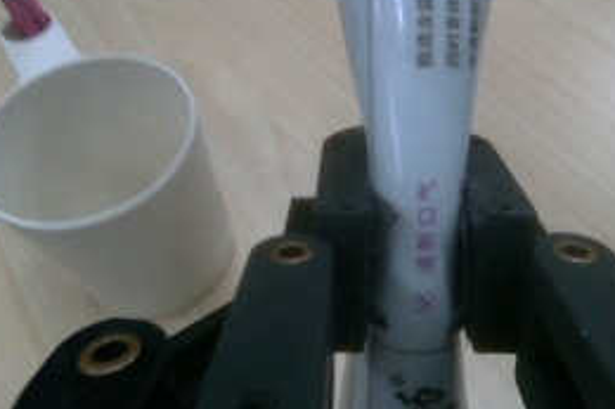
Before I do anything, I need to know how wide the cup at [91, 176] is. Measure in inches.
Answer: Around 3.0 in, I'd say.
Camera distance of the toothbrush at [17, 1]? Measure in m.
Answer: About 0.204 m.
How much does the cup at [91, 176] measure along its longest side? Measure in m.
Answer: around 0.114 m
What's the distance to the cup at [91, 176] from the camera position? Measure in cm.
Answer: It's about 23.2 cm away.
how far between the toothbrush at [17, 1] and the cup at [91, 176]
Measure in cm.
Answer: Approximately 7.9 cm.
